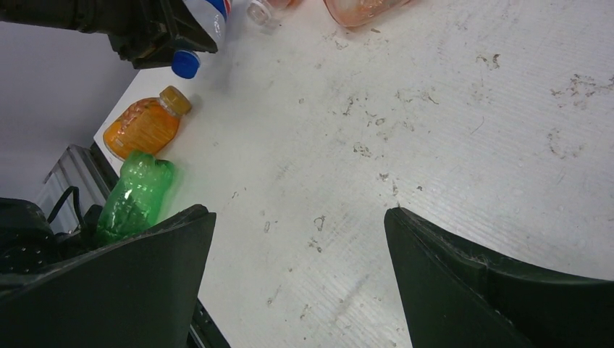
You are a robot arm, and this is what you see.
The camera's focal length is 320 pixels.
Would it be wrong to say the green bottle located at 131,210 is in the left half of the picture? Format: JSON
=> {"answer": "no"}
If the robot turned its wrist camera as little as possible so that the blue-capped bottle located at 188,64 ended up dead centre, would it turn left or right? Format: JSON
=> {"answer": "left"}
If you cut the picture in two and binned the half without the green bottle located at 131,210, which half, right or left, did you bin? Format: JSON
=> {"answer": "right"}
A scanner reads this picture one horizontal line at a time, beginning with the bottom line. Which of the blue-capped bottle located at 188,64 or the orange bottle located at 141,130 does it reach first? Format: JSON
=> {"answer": "the orange bottle"}
